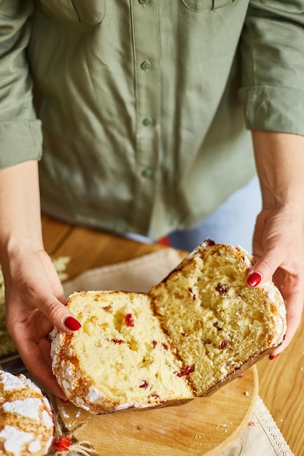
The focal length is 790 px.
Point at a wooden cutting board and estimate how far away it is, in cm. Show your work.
Pixel: (170, 424)
Edges: (76, 437), (251, 412)
Span in the image = √((251 - 76)² + (437 - 412)²) = 177 px
True span ≈ 17.0 cm
Distance = focal length · true span / span in the image = 790 · 17.0 / 177 = 75.9 cm
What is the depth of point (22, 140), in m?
0.817
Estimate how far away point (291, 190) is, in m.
0.814
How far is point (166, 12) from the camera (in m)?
0.774
